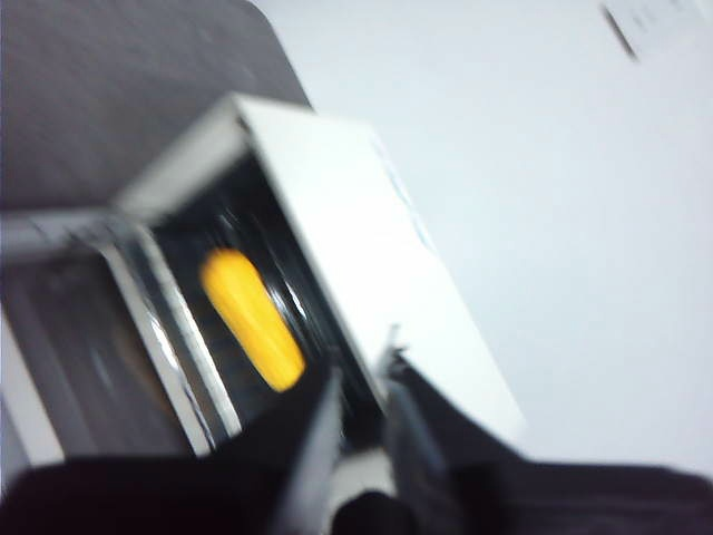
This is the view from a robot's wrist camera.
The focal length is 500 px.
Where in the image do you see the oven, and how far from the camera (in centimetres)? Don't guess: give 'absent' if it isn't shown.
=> (379, 245), 42.8 centimeters
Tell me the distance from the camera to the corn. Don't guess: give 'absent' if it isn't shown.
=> Approx. 40.4 centimeters
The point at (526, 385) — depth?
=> Approx. 81.8 centimeters
